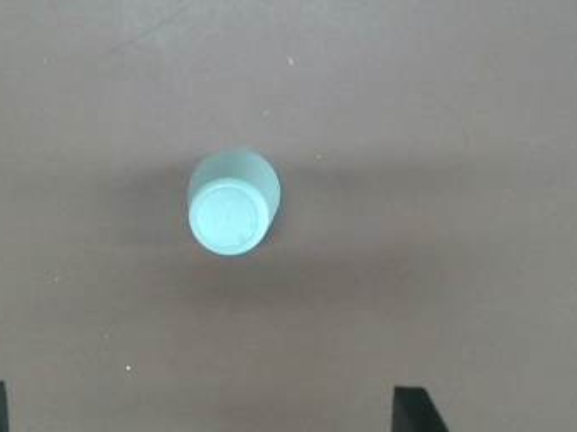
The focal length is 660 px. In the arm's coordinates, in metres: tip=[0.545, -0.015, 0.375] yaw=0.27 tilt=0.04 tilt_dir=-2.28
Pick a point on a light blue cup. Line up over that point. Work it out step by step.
Light blue cup: at (233, 194)
Going straight down, the gripper lands at: (244, 192)
Error right in the picture ≈ -0.007 m
Error up in the picture ≈ -0.001 m
Picture right, in the arm's axes = (cos(yaw), sin(yaw)) = (cos(0.27), sin(0.27)) = (0.964, 0.267)
Picture up, in the arm's axes = (-sin(yaw), cos(yaw)) = (-0.267, 0.964)
Move = error right × picture right + error up × picture up = -0.007 × (0.964, 0.267) + (-0.001) × (-0.267, 0.964) = (-0.006, -0.003) m
New position = tip + move = (0.545, -0.015) + (-0.006, -0.003) = (0.539, -0.018) m
Length of the move = √((-0.006)² + (-0.003)²) = 0.007 m
Lined up to begin with (within 0.02 m)? 0.007 < 0.02, so yes
